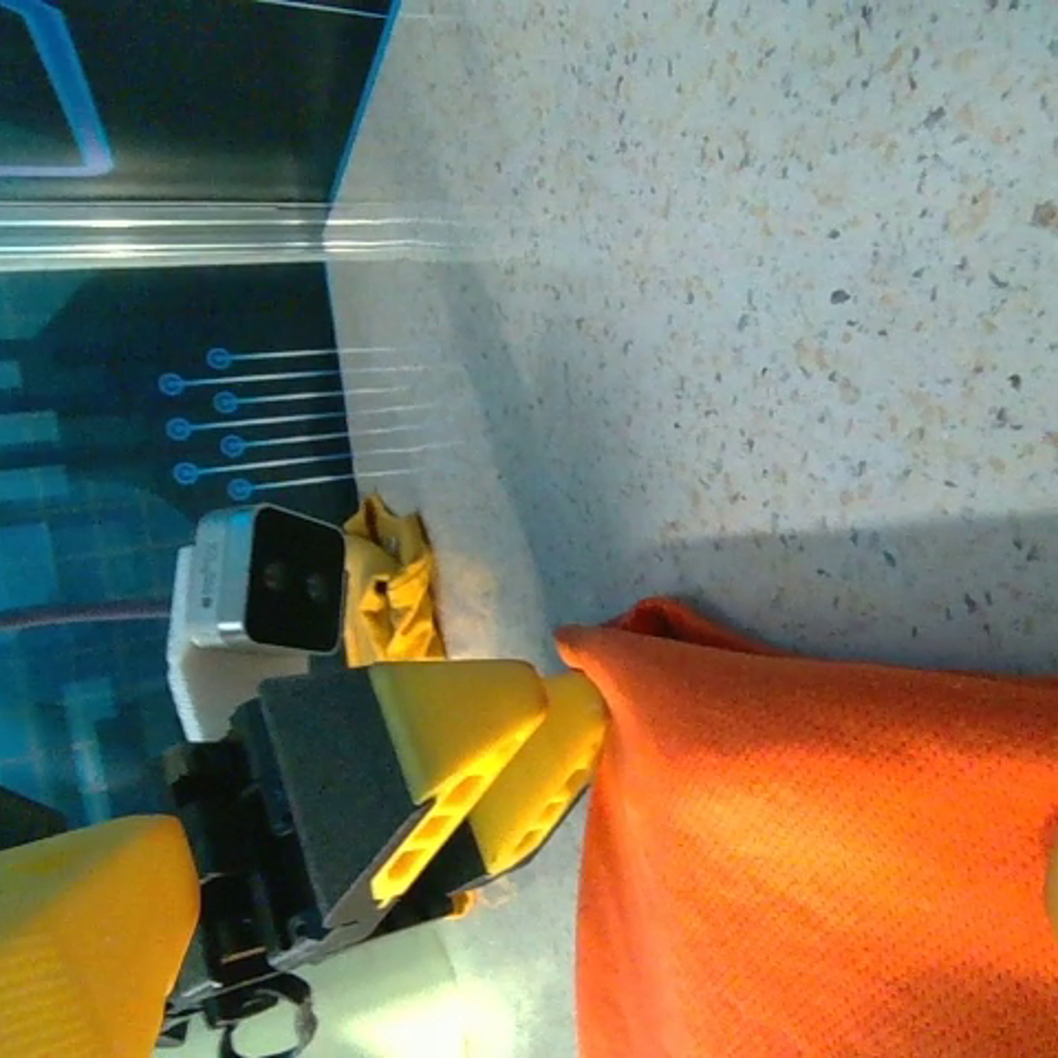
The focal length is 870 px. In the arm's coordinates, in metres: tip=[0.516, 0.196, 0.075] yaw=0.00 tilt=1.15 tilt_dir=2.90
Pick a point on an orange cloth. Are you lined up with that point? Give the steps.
Orange cloth: at (893, 838)
Going straight down, the gripper lands at: (914, 773)
Gap right in the picture ≈ -0.003 m
Gap up in the picture ≈ -0.012 m
Picture right, in the arm's axes = (cos(yaw), sin(yaw)) = (cos(0.00), sin(0.00)) = (1.000, 0.000)
Picture up, in the arm's axes = (-sin(yaw), cos(yaw)) = (0.000, 1.000)
Move = gap right × picture right + gap up × picture up = -0.003 × (1.000, 0.000) + (-0.012) × (0.000, 1.000) = (-0.003, -0.012) m
New position = tip + move = (0.516, 0.196) + (-0.003, -0.012) = (0.513, 0.184) m
Distance to move = √((-0.003)² + (-0.012)²) = 0.012 m
Lined up (within 0.02 m)? 0.012 < 0.02, so yes
